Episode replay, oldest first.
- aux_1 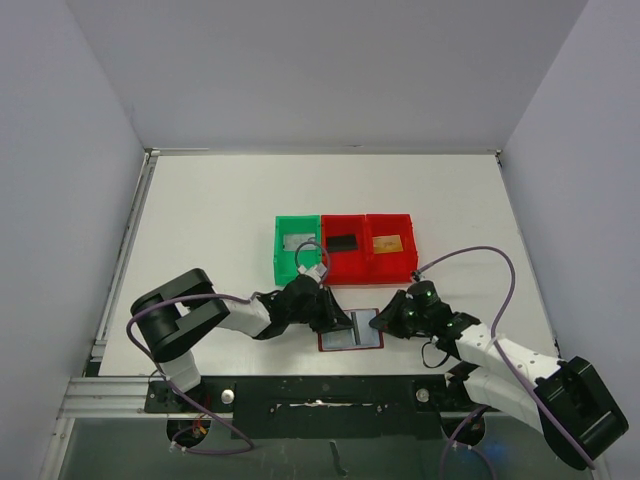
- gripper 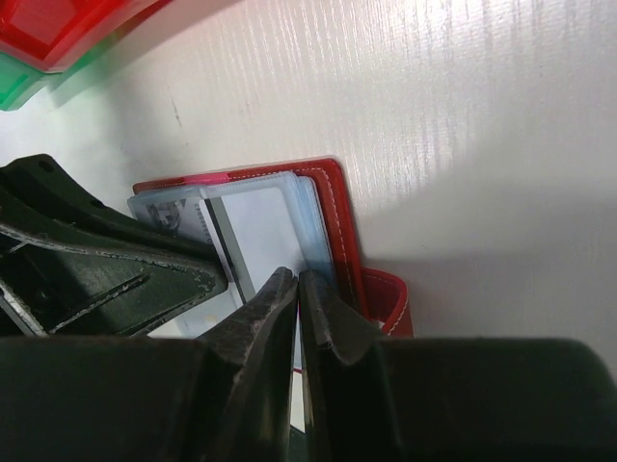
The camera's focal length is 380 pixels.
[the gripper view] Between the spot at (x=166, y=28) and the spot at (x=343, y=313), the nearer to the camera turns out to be the spot at (x=343, y=313).
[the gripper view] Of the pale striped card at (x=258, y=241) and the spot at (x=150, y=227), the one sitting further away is the spot at (x=150, y=227).
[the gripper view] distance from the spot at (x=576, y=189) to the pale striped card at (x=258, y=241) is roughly 11.6 centimetres
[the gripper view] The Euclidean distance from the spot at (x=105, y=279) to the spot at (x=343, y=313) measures 13.0 centimetres.
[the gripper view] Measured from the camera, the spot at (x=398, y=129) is 10.9 centimetres away.
